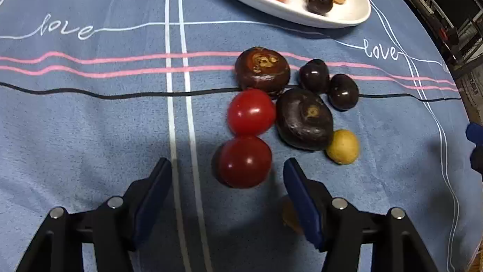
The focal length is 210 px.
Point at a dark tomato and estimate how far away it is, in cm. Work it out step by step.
Position in the image: (244, 158)
Opposite edges: (218, 162), (271, 162)
Size in pixels = 271 - 218 = 53 px
Physical size ≈ 3.0 cm
Distance from the camera = focal length × physical size / size in pixels = 210 × 3.0 / 53 = 11.9 cm
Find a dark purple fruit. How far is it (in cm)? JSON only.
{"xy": [344, 89], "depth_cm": 15.8}
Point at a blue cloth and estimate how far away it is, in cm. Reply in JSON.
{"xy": [219, 267], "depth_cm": 10.1}
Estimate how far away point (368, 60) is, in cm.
20.8
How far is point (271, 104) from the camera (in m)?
0.134
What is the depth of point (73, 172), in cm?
10.9
